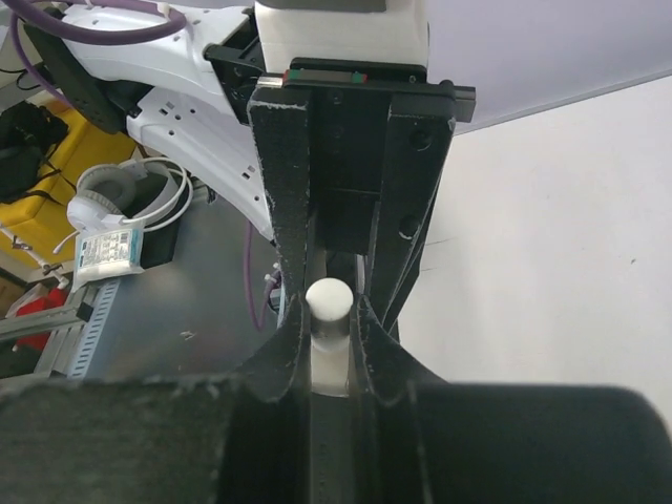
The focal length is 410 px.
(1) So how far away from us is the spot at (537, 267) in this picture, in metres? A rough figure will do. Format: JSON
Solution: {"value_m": 0.49}
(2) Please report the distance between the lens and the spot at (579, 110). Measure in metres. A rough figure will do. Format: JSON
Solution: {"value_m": 0.61}
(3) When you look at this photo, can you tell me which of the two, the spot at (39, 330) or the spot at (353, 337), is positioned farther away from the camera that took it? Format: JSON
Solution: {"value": "spot at (39, 330)"}
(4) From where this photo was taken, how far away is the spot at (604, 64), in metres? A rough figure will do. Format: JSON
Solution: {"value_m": 0.66}
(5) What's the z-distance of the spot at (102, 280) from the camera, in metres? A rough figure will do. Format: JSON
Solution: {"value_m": 0.77}
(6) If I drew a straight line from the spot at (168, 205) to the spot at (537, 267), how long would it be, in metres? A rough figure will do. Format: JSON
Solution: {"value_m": 0.61}
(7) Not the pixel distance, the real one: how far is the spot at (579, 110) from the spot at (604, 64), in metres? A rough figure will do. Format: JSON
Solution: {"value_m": 0.13}
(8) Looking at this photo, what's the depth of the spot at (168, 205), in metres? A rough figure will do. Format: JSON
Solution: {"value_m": 0.74}
